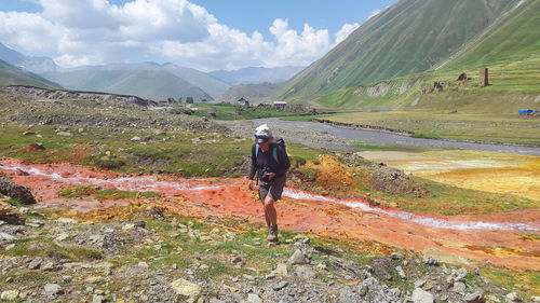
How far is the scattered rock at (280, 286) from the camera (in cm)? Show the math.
Edge pixels: (273, 290), (286, 281)
True size ≈ 37.5 cm
Size in pixels = sqrt((286 - 273)^2 + (290 - 281)^2) = 16 px
Focal length ≈ 320 px
Distance from the camera = focal length * true size / size in pixels = 320 * 37.5 / 16 = 750.0 cm
